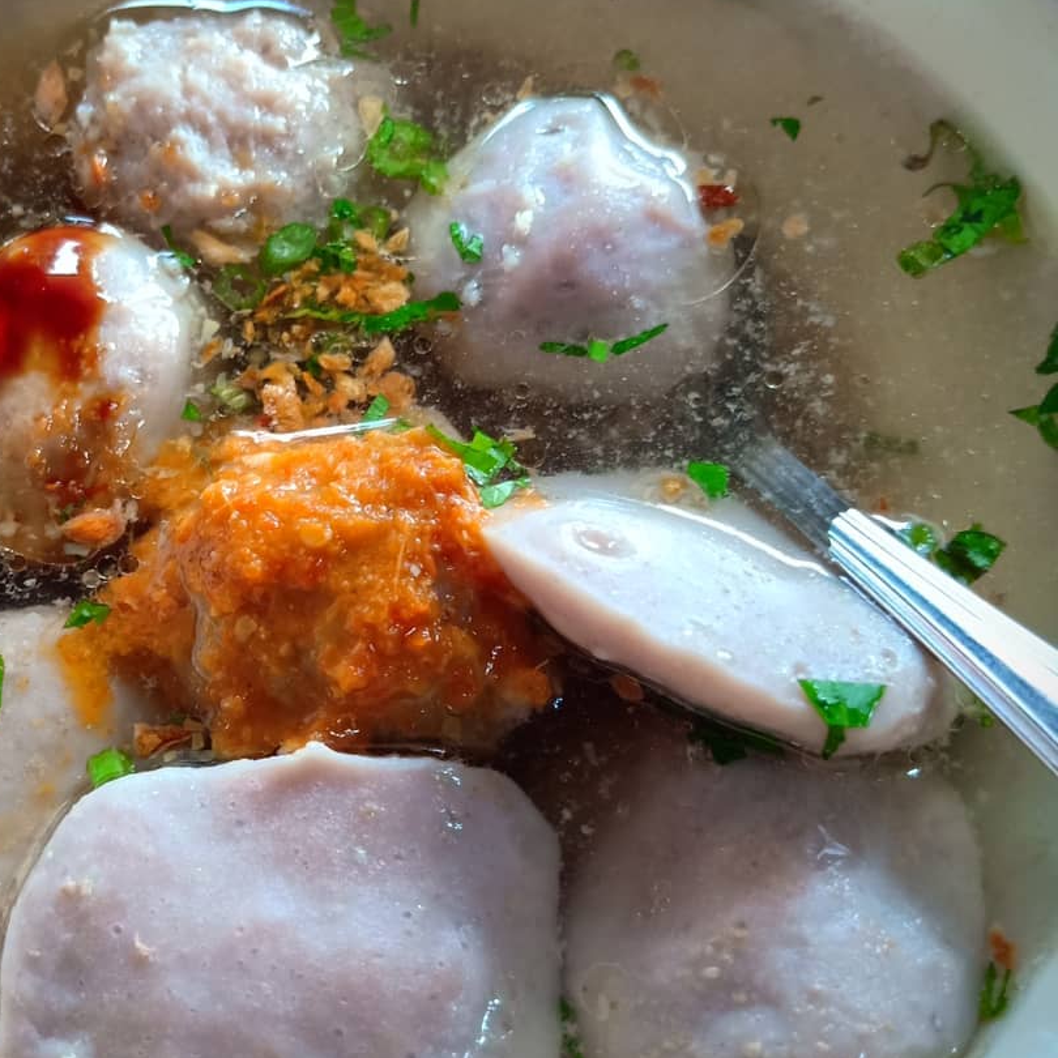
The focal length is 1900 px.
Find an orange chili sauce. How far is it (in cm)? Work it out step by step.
Location: (314, 598)
Edges: (110, 581), (550, 644)
Size in pixels = sqrt((550 - 110)^2 + (644 - 581)^2) = 444 px
Physical size: about 4.5 cm
Distance from the camera = focal length * physical size / size in pixels = 1900 * 4.5 / 444 = 19.3 cm
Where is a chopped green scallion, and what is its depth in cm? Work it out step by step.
Location: (602, 346)
Edges: (542, 354), (669, 327)
Size in pixels = sqrt((669 - 542)^2 + (354 - 327)^2) = 130 px
Physical size: about 1.4 cm
Distance from the camera = focal length * physical size / size in pixels = 1900 * 1.4 / 130 = 20.5 cm
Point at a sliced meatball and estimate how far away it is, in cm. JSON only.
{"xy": [277, 1025], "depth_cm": 18.1}
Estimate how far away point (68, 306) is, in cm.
21.1
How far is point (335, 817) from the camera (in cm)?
18.6
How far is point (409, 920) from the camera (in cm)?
18.5
